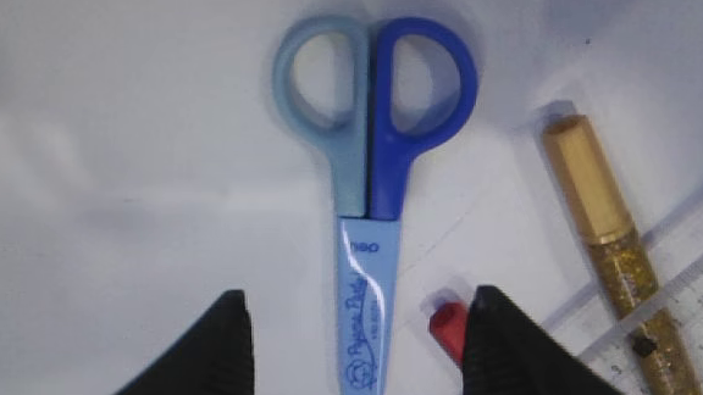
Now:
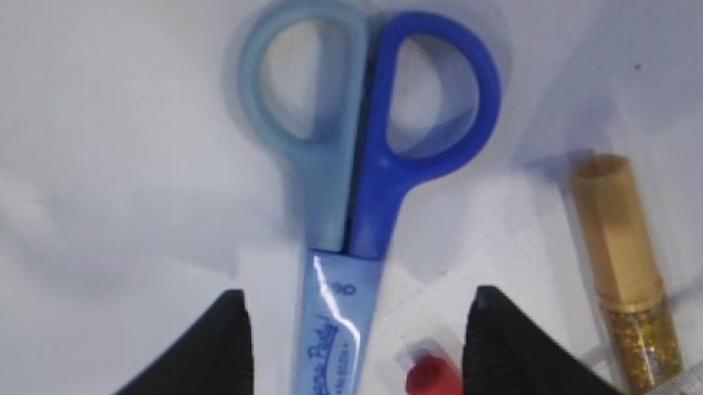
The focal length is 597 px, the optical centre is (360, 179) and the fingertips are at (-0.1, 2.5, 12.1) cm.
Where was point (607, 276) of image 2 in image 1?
[581, 215]
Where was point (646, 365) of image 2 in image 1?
[625, 288]
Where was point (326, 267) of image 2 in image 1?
[353, 230]
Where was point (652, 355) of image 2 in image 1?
[629, 279]
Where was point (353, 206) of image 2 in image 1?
[370, 176]
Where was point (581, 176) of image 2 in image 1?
[551, 135]
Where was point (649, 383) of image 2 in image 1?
[630, 304]
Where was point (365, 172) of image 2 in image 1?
[376, 149]
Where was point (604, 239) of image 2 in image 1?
[575, 184]
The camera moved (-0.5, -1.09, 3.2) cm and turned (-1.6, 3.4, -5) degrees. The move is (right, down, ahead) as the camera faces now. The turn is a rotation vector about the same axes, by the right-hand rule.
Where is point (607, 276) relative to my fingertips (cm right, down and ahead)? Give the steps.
Same point in image 1: (581, 215)
Lens distortion: small
Corrected for the turn = (581, 215) rotated by (1.6, -3.4, 5) degrees = (538, 215)
Disparity in x = 538 − 607 = -69 px
Pixels from centre = 538 − 360 = 178 px
Depth = (focal length × move right − pixels from centre × move ahead) ÷ disparity = (597 × (-0.5) − 178 × 3.2) ÷ (-69) = (-298.5 − 569.6) ÷ (-69) = -868.1 ÷ (-69) = 12.6 cm
Right of the camera = (x − centre x) × depth ÷ focal length = (607 − 360) × 12.6 ÷ 597 = 5.2 cm
Down from the camera = (y − centre y) × depth ÷ focal length = (276 − 179) × 12.6 ÷ 597 = 2.0 cm
From the fingertips = (right, down, depth) − fingertips = (5.2, 2.0, 12.6) − (-0.1, 2.5, 12.1) = (5.3, -0.5, 0.5) cm
Is that point where the fingertips would close? no
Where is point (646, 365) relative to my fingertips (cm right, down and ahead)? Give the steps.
Same point in image 1: (625, 288)
Lens distortion: small
Corrected for the turn = (625, 288) rotated by (1.6, -3.4, 5) degrees = (573, 289)
Disparity in y = 289 − 365 = -76 px
Pixels from centre = 289 − 179 = 110 px
Depth = (focal length × move down − pixels from centre × move ahead) ÷ disparity = (597 × (-1.09) − 110 × 3.2) ÷ (-76) = (-650.73 − 352) ÷ (-76) = -1002.73 ÷ (-76) = 13.2 cm
Right of the camera = (x − centre x) × depth ÷ focal length = (646 − 360) × 13.2 ÷ 597 = 6.3 cm
Down from the camera = (y − centre y) × depth ÷ focal length = (365 − 179) × 13.2 ÷ 597 = 4.1 cm
From the fingertips = (right, down, depth) − fingertips = (6.3, 4.1, 13.2) − (-0.1, 2.5, 12.1) = (6.4, 1.6, 1.1) cm
Is that point where the fingertips would close? no
